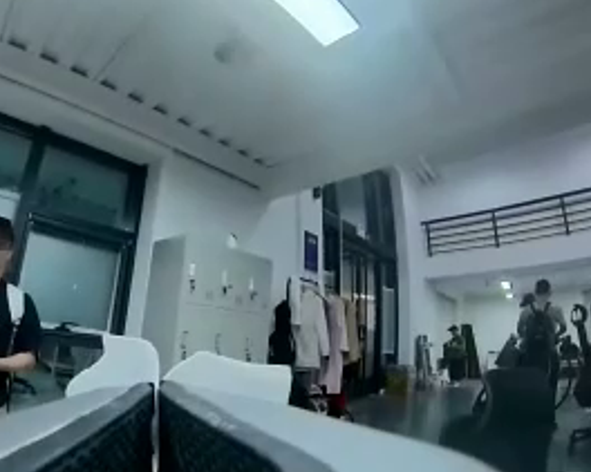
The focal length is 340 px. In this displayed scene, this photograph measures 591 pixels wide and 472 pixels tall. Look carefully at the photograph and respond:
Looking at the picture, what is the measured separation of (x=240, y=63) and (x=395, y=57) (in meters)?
1.05

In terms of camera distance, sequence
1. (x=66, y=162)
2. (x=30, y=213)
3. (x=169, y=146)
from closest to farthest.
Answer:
(x=30, y=213)
(x=66, y=162)
(x=169, y=146)

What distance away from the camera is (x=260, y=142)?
2997 millimetres

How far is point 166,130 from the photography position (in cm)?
248.6

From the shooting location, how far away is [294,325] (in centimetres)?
317.1

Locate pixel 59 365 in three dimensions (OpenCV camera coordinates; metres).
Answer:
(-1.583, 0.973, 1.921)

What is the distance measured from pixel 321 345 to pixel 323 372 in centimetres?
35.0

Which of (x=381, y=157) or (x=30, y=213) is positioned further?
(x=381, y=157)

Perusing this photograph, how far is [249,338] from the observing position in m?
2.43

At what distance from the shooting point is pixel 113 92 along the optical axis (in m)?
2.10

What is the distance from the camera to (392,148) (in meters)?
2.75

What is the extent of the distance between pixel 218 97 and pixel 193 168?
701 millimetres

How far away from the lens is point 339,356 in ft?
11.27

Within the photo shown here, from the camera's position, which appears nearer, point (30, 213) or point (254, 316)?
point (30, 213)

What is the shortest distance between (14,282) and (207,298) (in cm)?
130.7

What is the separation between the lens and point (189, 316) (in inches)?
79.19

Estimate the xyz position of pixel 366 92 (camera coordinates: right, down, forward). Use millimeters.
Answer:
(533, -982, 2402)
